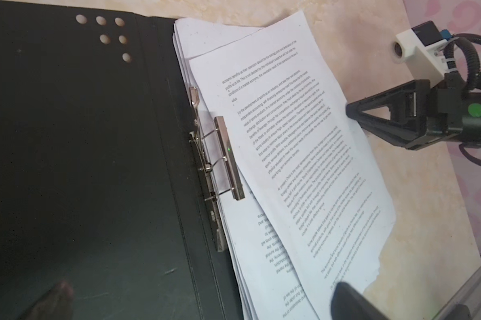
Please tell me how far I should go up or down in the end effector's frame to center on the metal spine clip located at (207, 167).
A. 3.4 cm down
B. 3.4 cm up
A
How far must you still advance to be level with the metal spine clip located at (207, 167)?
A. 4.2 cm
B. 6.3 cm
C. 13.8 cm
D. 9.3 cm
C
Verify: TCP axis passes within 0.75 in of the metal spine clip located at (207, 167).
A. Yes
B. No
B
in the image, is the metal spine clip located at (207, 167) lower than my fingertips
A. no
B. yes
A
